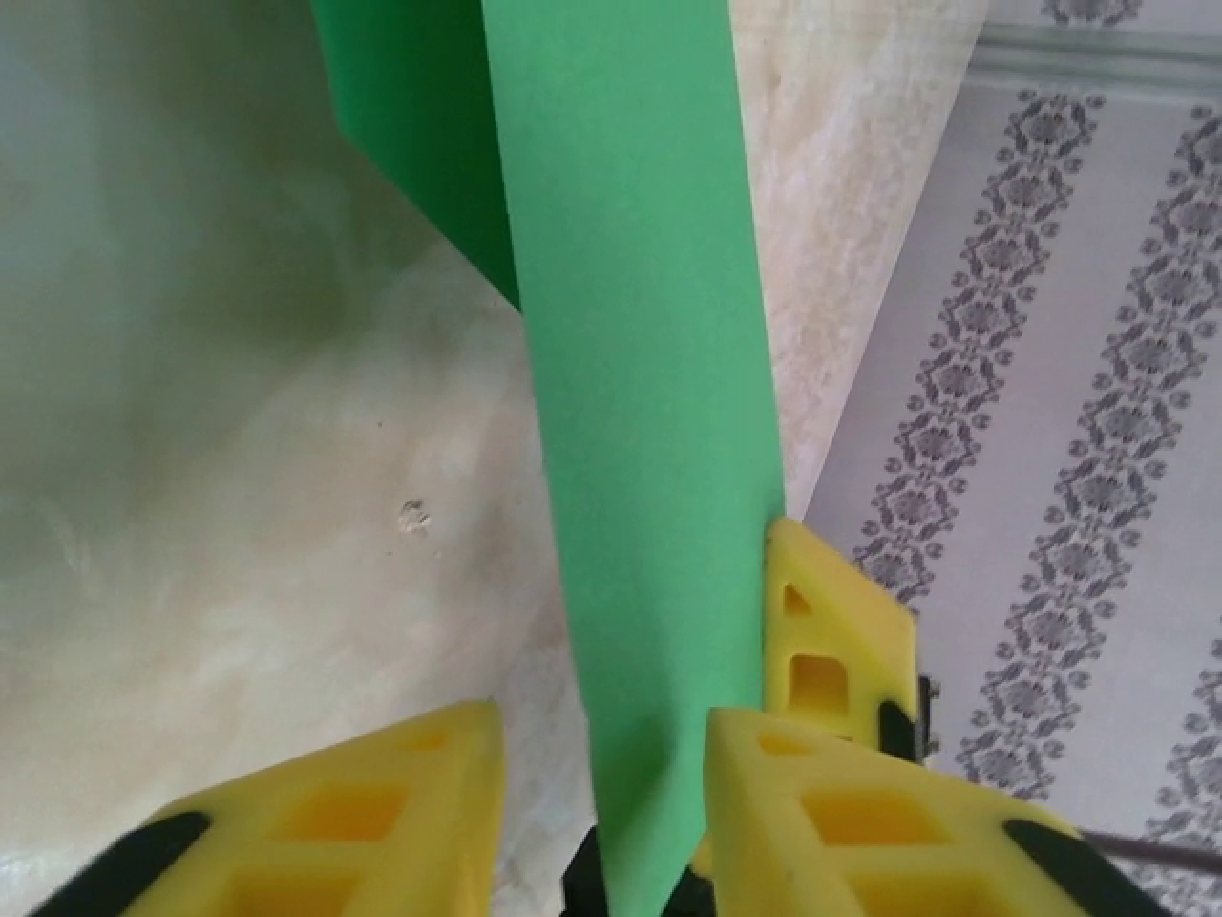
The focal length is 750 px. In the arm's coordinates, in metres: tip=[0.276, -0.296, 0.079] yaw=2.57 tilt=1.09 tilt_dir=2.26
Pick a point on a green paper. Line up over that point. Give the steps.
Green paper: at (613, 90)
Spot straight below the gripper: (605, 739)
Error right in the picture ≈ 0.040 m
Error up in the picture ≈ 0.064 m
Picture right, in the arm's axes = (cos(yaw), sin(yaw)) = (cos(2.57), sin(2.57)) = (-0.841, 0.541)
Picture up, in the arm's axes = (-sin(yaw), cos(yaw)) = (-0.541, -0.841)
Move = error right · picture right + error up · picture up = 0.040 · (-0.841, 0.541) + 0.064 · (-0.541, -0.841) = (-0.068, -0.032) m
Target = tip + move = (0.276, -0.296) + (-0.068, -0.032) = (0.208, -0.328) m
Distance to move = √((-0.068)² + (-0.032)²) = 0.075 m
Lined up before moving (within 0.02 m)? 0.075 ≥ 0.02, so no
